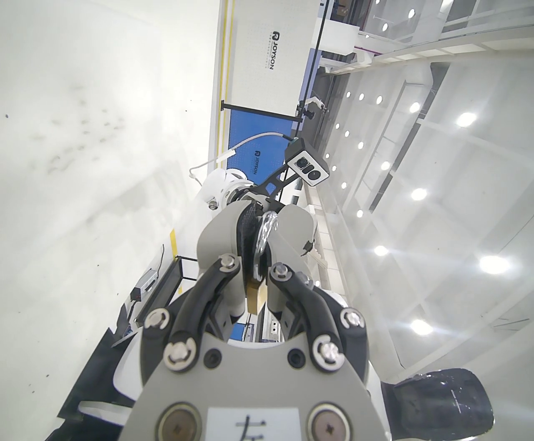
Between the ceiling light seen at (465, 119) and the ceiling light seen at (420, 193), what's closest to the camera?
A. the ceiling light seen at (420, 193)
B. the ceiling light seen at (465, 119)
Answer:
B
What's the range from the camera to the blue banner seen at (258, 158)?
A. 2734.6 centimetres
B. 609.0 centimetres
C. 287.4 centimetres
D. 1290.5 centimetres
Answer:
C
